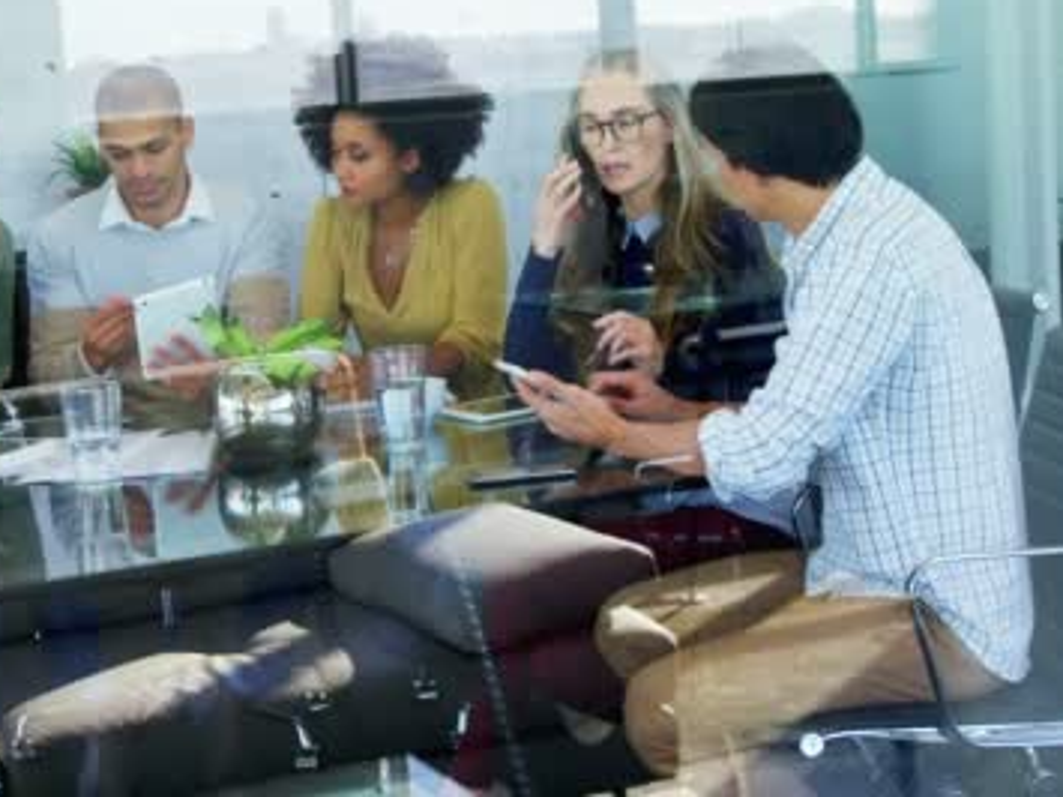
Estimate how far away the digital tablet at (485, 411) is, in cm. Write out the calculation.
Endpoints: (438, 419), (529, 407)
Physical size ≈ 16.3 cm
Apparent size = √((529 - 438)² + (419 - 407)²) = 92 px
Focal length ≈ 2500 px
Distance = focal length × physical size / apparent size = 2500 × 16.3 / 92 = 442.9 cm
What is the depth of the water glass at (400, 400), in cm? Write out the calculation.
Endpoints: (394, 345), (406, 444)
Physical size ≈ 16.6 cm
Apparent size = √((406 - 394)² + (444 - 345)²) = 100 px
Distance = focal length × physical size / apparent size = 2500 × 16.6 / 100 = 415.0 cm
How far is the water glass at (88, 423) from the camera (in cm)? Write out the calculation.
Endpoints: (89, 378), (96, 481)
Physical size ≈ 17.0 cm
Apparent size = √((96 - 89)² + (481 - 378)²) = 103 px
Distance = focal length × physical size / apparent size = 2500 × 17.0 / 103 = 412.6 cm
